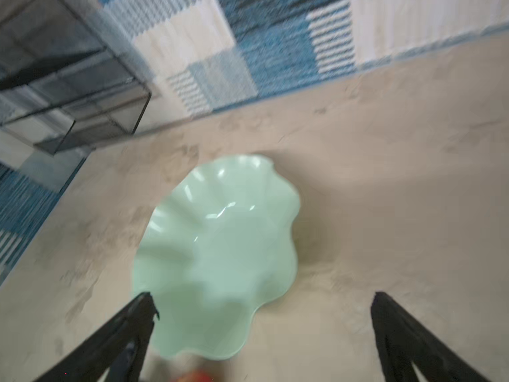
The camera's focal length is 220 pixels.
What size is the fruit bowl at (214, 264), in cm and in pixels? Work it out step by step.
Real span ≈ 22.5 cm
Edges: (210, 358), (218, 158)
Apparent span = √((218 - 210)² + (358 - 158)²) = 200 px
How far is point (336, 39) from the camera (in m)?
0.411
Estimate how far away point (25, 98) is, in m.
0.628
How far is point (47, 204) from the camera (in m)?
0.667
